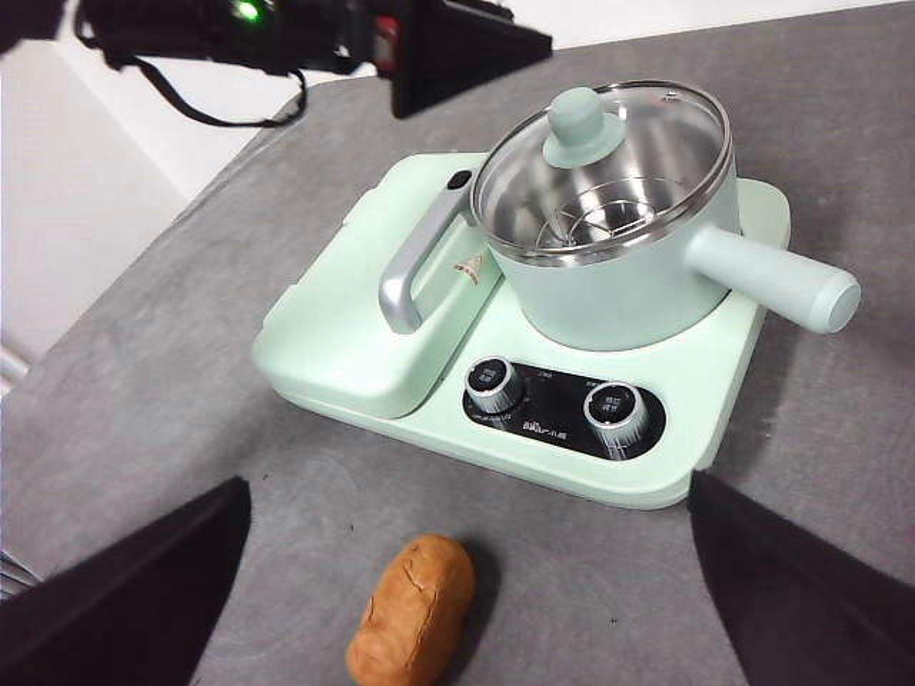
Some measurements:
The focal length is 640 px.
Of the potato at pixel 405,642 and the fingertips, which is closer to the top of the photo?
the fingertips
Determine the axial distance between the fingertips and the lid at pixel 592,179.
28.3 centimetres
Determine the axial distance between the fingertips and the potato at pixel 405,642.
16.4 centimetres
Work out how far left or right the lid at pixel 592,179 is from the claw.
right by 7.2 centimetres
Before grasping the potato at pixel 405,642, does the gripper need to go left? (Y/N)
Y
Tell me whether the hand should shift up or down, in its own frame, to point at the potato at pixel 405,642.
down
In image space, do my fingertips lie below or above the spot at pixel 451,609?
above
